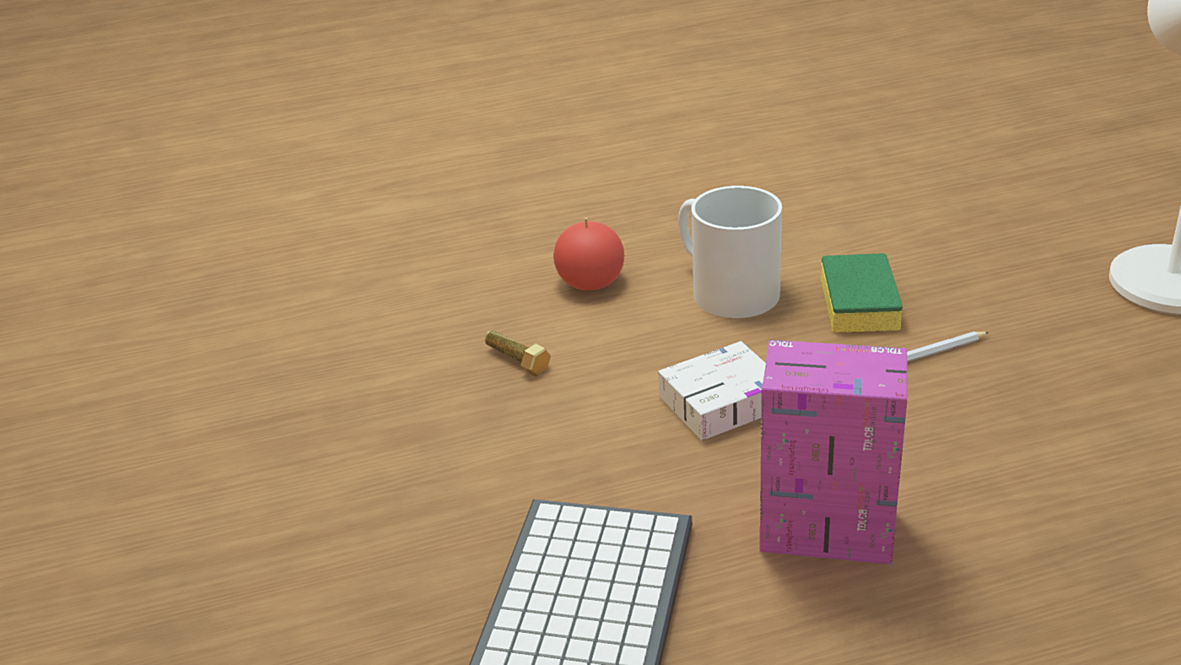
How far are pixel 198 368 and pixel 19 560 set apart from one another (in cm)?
26.9

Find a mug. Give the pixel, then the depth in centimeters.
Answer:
(734,254), 116.9 centimeters

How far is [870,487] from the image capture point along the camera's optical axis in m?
0.884

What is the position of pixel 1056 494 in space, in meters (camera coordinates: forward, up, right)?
(0.972, -0.129, 0.370)

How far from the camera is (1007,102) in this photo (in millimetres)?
1576

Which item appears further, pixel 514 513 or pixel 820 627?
pixel 514 513

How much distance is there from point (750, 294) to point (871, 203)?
268 millimetres

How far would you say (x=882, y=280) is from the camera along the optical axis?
1195 mm

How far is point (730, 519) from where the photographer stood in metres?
0.975

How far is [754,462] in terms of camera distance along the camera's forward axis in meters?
1.030

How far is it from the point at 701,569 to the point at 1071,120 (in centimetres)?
89.7

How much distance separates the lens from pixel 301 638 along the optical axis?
90.2cm

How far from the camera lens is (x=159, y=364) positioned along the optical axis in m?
1.212

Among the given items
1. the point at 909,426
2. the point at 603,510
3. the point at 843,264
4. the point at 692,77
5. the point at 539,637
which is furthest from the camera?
the point at 692,77

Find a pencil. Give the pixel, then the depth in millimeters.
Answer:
(944, 345), 1135 millimeters

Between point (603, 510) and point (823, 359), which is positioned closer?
point (823, 359)

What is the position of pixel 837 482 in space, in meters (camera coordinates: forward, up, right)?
(0.888, -0.108, 0.179)

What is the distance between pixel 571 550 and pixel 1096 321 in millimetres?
571

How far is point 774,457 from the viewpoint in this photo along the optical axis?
0.887m
